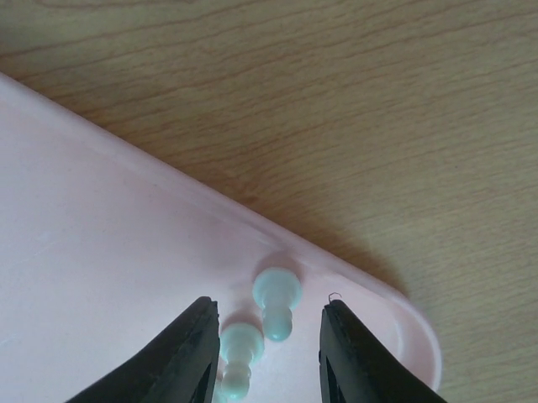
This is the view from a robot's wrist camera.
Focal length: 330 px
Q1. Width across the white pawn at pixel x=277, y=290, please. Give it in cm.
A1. 1.3 cm

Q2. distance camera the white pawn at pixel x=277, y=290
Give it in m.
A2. 0.107 m

